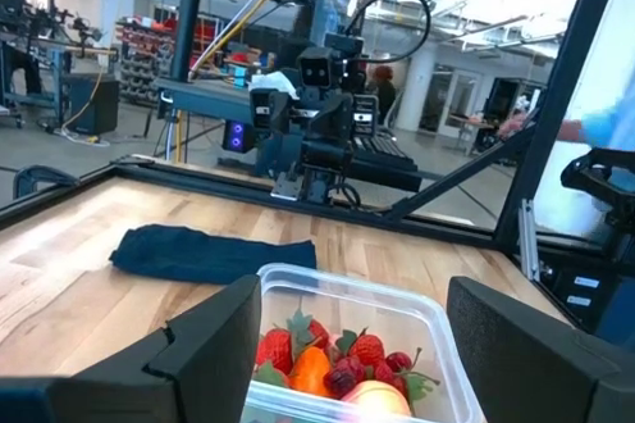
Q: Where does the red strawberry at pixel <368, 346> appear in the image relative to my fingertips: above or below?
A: below
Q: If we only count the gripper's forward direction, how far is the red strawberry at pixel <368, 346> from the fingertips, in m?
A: 0.185 meters
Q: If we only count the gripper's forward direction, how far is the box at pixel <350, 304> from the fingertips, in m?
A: 0.249 meters
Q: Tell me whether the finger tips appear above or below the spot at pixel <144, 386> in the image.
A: above
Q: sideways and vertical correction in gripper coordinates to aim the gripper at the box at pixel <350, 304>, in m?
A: 0.019 meters right and 0.155 meters down
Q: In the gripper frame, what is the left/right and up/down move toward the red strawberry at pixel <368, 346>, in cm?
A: 2.9 centimeters right and 15.6 centimeters down
